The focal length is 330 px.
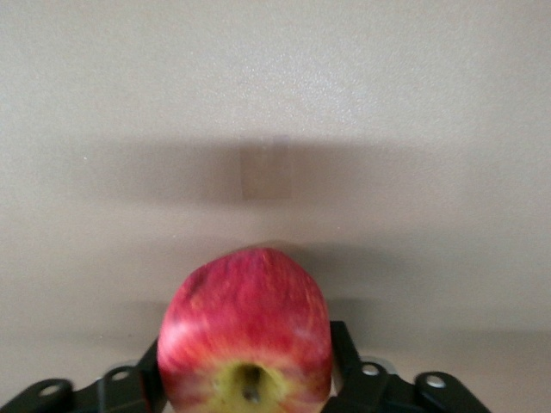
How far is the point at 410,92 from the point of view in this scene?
14.3 centimetres

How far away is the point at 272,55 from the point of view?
140 mm

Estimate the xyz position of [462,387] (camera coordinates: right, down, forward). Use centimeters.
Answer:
(5.6, 5.4, 10.0)

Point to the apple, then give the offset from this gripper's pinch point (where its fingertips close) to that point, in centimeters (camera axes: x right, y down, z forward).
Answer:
(245,331), offset (0.0, -2.4, -6.0)

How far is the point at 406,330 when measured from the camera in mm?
170

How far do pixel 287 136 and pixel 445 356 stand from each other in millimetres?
140

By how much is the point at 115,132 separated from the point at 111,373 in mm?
99

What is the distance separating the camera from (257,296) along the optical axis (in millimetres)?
110

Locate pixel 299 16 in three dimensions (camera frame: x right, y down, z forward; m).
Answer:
(0.009, -0.080, 0.137)

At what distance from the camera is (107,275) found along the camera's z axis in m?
0.166

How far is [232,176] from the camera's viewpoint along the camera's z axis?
0.502 feet

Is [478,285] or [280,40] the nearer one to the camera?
[280,40]

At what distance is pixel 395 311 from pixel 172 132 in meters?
0.138

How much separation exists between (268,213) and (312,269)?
0.115 ft

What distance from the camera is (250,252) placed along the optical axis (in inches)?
5.17

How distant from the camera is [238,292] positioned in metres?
0.111

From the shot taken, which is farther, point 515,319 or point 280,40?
point 515,319
